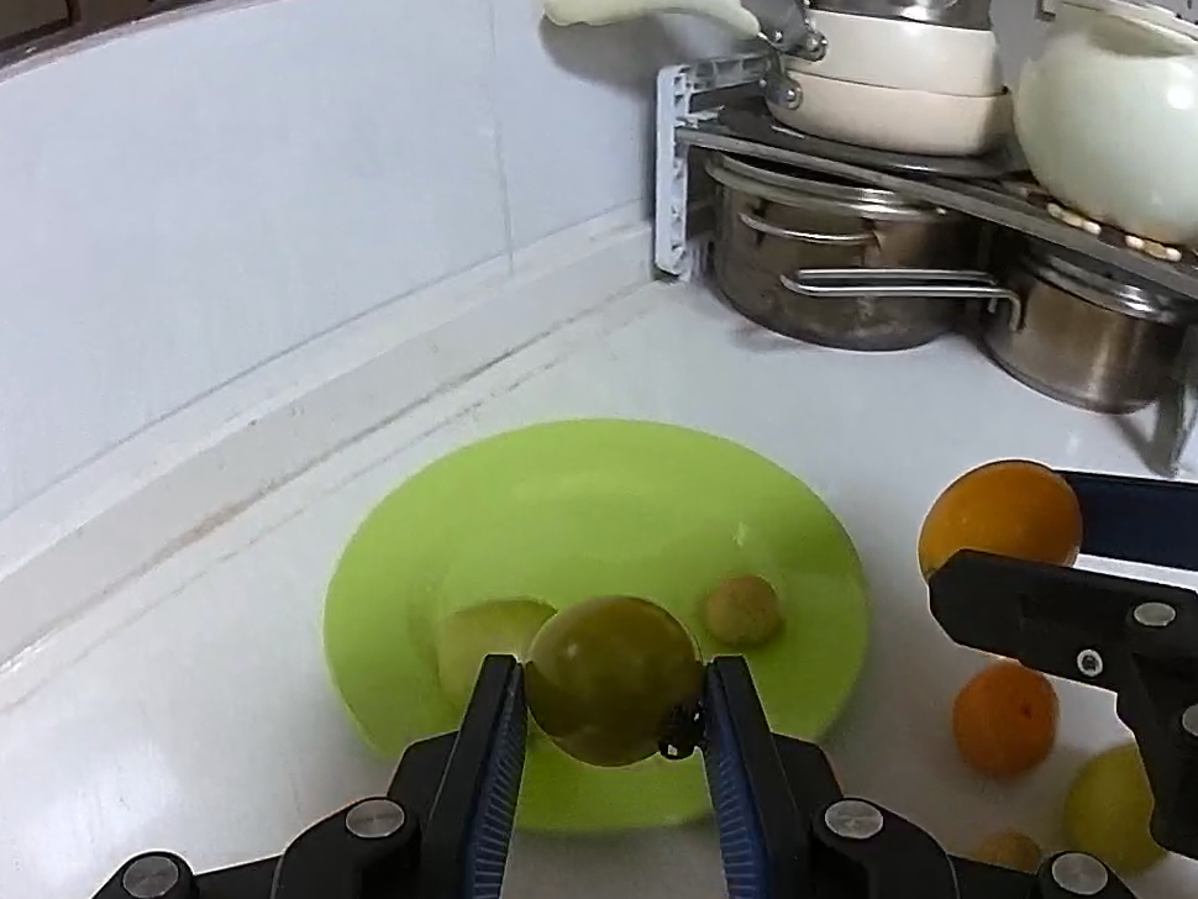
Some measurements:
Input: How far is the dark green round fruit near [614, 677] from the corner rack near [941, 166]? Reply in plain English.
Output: I'd say 407 millimetres.
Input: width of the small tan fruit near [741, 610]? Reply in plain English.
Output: 30 millimetres
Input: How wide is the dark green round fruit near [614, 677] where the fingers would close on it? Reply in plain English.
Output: 27 millimetres or so.
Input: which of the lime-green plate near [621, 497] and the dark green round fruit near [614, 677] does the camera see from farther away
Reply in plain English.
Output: The lime-green plate is further away.
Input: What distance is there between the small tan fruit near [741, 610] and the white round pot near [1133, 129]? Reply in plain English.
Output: Best guess: 316 millimetres.
